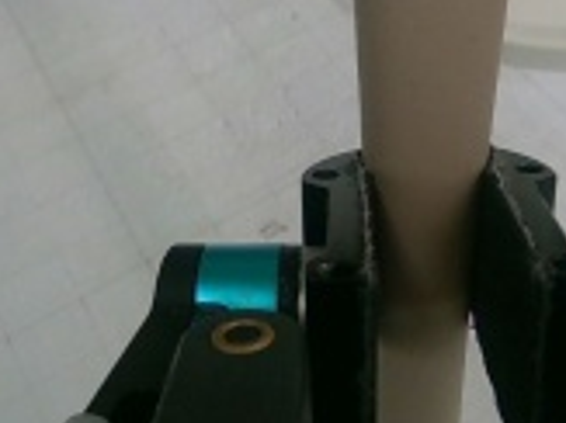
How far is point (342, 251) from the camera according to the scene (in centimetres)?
7.9

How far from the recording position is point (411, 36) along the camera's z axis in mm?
77

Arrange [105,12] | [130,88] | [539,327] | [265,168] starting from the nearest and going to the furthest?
[539,327]
[265,168]
[130,88]
[105,12]

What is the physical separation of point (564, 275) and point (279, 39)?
0.23 meters

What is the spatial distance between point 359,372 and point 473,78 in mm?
33

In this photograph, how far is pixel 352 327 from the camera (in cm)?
7.5

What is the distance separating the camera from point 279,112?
27.4 cm

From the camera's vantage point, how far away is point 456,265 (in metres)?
0.10

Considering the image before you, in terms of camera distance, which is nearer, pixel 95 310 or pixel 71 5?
pixel 95 310

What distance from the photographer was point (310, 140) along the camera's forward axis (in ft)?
0.88

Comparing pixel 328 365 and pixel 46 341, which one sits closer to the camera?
pixel 328 365

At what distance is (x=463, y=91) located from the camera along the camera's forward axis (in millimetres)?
80

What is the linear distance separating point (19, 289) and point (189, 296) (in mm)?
183

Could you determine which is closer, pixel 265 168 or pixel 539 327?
pixel 539 327

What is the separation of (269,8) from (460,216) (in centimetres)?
22.6

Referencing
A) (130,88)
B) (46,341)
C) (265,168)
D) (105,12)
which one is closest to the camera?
(46,341)

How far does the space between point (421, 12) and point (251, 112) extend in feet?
0.66

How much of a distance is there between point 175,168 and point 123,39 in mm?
66

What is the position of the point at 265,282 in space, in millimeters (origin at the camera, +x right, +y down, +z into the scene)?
(-2, 8, 82)

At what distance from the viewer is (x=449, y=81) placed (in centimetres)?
7.9

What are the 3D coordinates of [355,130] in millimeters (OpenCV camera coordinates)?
(26, -29, 268)

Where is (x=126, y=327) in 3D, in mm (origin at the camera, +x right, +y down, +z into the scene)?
(-48, 36, 239)

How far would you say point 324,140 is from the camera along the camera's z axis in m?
0.27
